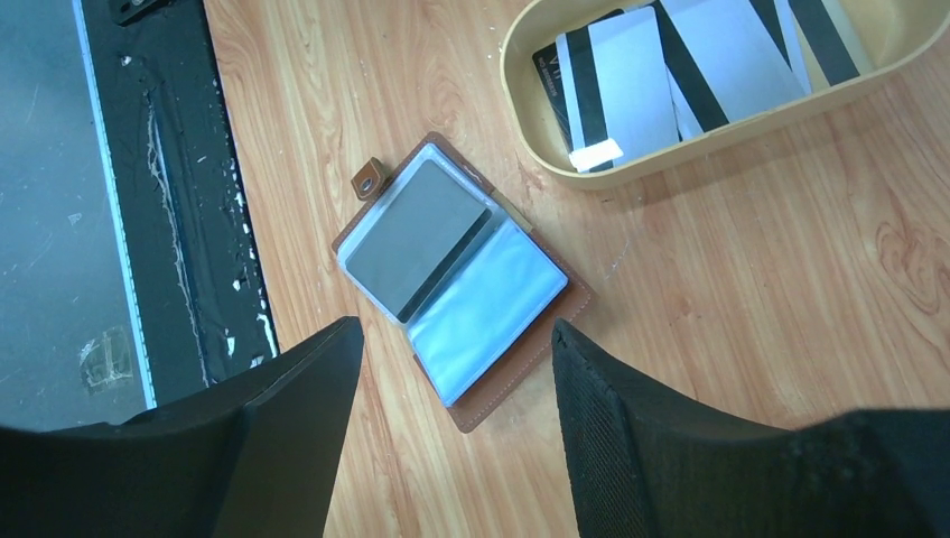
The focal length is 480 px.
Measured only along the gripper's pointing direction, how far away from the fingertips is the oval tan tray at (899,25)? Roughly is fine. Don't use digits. One hundred sixty millimetres
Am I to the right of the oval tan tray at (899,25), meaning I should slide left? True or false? False
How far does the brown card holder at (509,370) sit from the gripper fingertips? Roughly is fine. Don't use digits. One hundred ten millimetres
